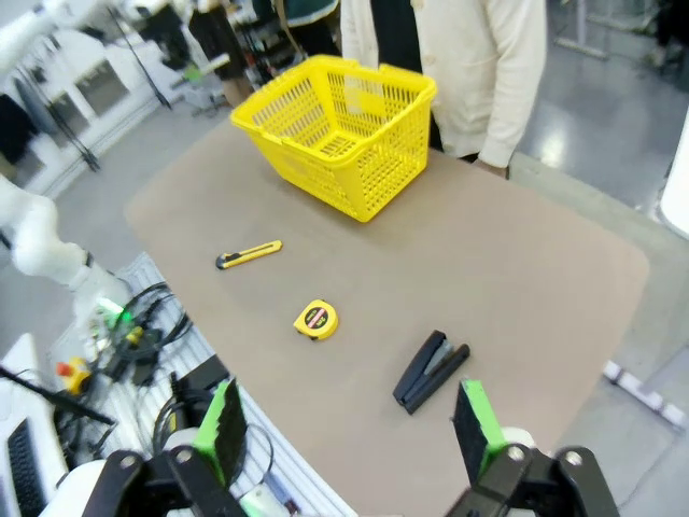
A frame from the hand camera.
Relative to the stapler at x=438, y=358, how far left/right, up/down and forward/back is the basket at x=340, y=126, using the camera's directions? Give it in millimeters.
138 millimetres left, 459 millimetres up and 375 millimetres forward
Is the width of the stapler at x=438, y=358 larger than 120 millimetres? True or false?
False
